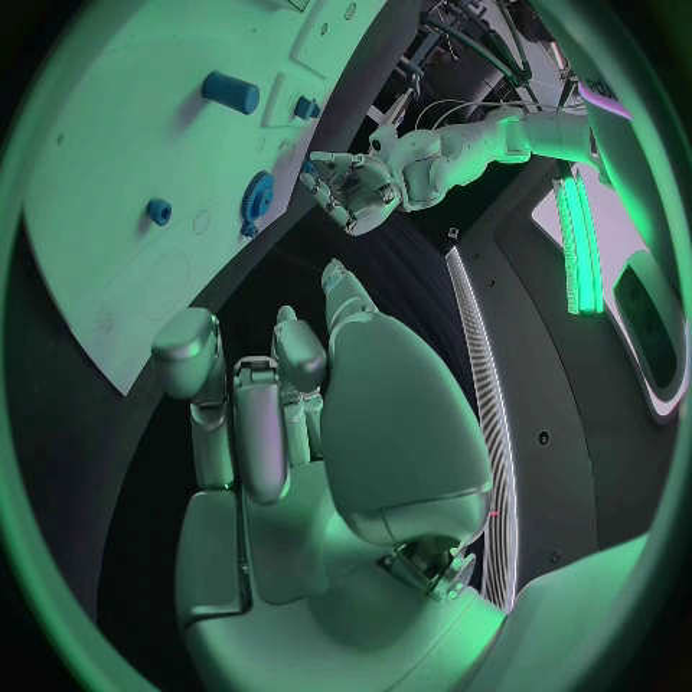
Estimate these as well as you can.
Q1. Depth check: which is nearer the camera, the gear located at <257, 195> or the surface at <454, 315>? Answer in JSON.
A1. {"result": "gear located at <257, 195>"}

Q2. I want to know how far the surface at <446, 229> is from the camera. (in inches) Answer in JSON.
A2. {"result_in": 105.3}

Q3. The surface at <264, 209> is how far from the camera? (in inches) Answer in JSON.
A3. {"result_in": 9.4}

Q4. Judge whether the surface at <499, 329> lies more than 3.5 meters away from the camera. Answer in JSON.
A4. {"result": false}

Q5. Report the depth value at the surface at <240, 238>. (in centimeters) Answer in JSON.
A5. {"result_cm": 25.4}

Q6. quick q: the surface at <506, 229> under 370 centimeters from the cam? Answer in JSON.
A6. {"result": true}

